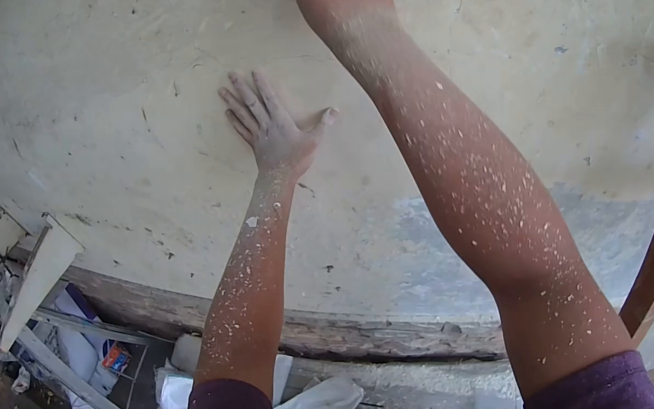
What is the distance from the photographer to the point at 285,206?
1.314 feet

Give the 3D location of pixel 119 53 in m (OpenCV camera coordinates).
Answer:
(-0.304, -0.212, 0.382)

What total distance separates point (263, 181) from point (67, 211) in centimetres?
89.8

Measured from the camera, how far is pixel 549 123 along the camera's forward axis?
380 mm

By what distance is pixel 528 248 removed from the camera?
18.7cm

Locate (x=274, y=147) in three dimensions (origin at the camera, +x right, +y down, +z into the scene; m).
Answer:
(-0.068, -0.072, 0.424)

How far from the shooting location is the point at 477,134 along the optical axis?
0.648 feet

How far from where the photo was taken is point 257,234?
371 mm

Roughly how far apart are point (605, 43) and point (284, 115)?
1.393 feet

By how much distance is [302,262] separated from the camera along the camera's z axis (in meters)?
0.82

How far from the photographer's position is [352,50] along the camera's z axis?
212 mm

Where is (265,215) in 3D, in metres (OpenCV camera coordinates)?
(-0.070, 0.013, 0.383)

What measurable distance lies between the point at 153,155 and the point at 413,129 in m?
0.52

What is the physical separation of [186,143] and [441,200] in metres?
0.45

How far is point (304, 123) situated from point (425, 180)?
0.27 m

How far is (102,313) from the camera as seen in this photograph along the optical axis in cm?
232.9

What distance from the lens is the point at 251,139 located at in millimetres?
446
